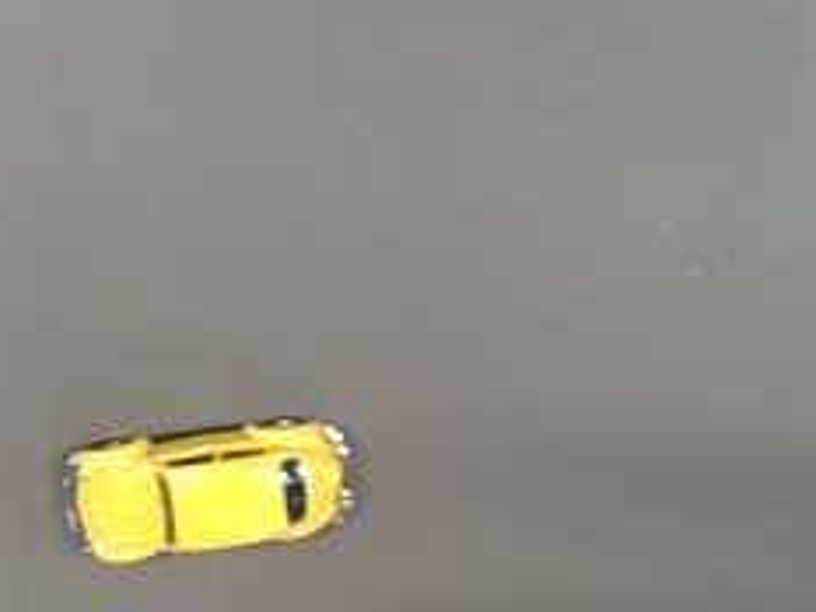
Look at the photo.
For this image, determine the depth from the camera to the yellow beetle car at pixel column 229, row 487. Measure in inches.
20.1 inches

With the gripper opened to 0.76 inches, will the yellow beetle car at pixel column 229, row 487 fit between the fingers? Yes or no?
no

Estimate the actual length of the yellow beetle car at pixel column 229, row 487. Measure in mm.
108 millimeters

